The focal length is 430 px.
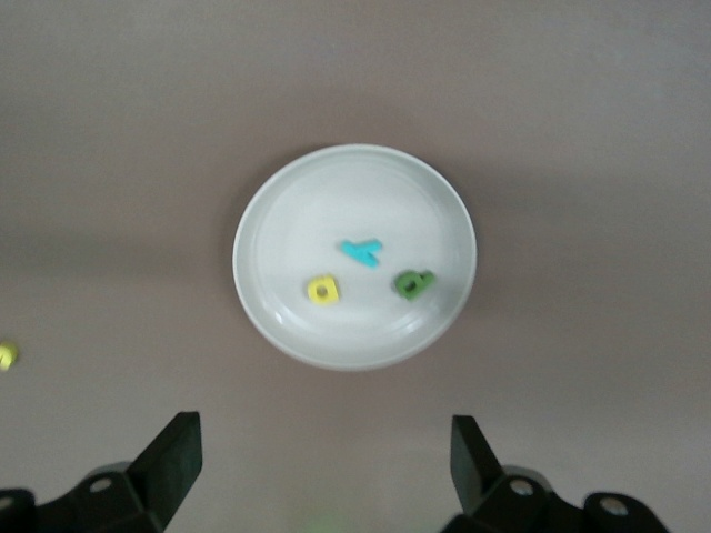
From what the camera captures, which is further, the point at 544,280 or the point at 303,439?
the point at 303,439

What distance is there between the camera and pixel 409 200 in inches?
13.83

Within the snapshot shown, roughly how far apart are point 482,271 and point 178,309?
0.907ft

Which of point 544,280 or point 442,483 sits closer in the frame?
point 544,280

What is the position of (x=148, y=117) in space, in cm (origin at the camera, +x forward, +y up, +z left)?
(31.5, 11.2, 15.5)

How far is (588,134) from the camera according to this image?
349mm

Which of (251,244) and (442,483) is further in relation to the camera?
(442,483)

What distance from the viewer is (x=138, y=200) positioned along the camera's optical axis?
1.117 feet

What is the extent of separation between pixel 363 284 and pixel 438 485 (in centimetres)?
28.6

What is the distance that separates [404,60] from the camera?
0.32 metres

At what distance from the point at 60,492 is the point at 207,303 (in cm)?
29.4

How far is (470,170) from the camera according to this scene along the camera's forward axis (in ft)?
1.16

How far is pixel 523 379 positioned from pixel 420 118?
0.947ft

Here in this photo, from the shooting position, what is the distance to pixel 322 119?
1.073 feet

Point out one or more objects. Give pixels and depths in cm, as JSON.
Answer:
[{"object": "beige plate", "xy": [333, 188], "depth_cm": 34.3}]

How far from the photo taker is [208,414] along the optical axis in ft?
1.43

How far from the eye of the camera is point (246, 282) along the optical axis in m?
0.36

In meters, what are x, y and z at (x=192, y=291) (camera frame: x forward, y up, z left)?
(0.377, -0.020, 0.146)
